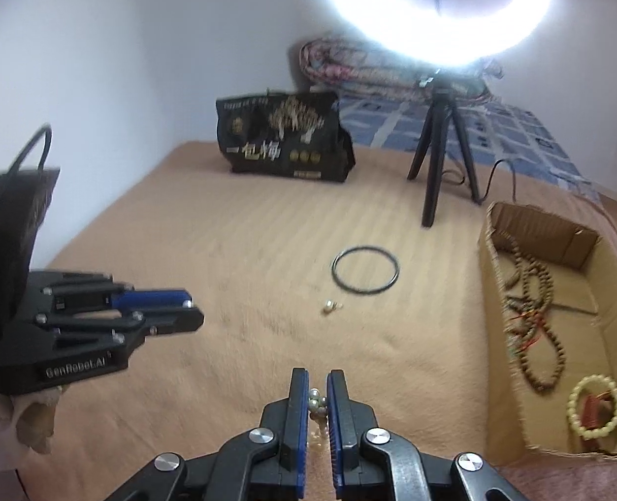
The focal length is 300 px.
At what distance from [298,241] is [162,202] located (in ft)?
1.000

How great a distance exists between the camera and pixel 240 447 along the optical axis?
66 mm

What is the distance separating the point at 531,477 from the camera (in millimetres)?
127

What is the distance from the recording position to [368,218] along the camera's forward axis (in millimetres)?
389

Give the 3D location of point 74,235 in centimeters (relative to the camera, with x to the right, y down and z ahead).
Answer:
(-48.0, -5.1, 48.9)

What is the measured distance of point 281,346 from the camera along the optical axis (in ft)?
0.824

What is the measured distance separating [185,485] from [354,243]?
1.035ft

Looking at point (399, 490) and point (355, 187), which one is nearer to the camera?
point (399, 490)

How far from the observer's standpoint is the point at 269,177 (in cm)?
51.7

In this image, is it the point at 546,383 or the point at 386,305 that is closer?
the point at 546,383

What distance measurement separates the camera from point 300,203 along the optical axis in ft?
1.417

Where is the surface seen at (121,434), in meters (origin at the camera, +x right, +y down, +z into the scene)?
(-0.168, 0.154, 0.192)

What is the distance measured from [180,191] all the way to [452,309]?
0.492 m

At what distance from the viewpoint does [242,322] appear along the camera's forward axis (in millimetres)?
276

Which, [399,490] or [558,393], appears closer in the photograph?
[399,490]

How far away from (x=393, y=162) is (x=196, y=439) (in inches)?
20.12

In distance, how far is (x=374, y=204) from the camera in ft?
1.361
